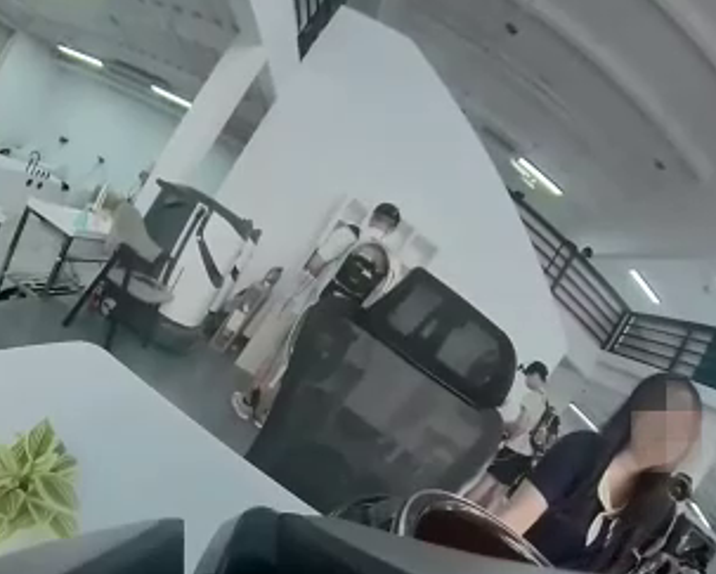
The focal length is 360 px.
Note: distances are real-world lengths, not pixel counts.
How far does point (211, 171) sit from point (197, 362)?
14.019 ft

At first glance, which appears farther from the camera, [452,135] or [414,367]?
[452,135]

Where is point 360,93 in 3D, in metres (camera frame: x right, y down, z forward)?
(0.112, -1.977, 3.629)

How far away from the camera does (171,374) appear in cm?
200.2

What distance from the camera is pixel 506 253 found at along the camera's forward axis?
3807 millimetres

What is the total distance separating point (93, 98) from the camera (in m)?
4.853

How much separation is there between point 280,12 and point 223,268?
83.75 inches

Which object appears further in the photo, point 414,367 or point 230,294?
point 230,294

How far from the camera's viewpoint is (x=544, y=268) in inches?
223.95

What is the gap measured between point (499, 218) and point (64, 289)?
3994mm

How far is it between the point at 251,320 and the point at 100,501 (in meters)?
2.905

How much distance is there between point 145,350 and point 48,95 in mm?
6198

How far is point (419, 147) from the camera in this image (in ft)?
12.054

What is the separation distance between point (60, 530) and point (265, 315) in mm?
3020

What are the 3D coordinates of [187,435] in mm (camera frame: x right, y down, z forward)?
(-216, 198, 407)

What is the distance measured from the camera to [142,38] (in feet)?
12.993

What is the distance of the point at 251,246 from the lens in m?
3.305

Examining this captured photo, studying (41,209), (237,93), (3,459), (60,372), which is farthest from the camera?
(237,93)

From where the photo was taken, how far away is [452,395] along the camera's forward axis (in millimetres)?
809

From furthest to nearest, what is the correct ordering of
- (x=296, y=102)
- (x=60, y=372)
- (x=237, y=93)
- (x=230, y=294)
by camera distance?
(x=296, y=102) → (x=230, y=294) → (x=237, y=93) → (x=60, y=372)

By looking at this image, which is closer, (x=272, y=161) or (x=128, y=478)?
(x=128, y=478)

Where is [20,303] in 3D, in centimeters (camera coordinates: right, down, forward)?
(-193.3, 3.4, 147.0)

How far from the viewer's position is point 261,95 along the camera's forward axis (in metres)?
3.775
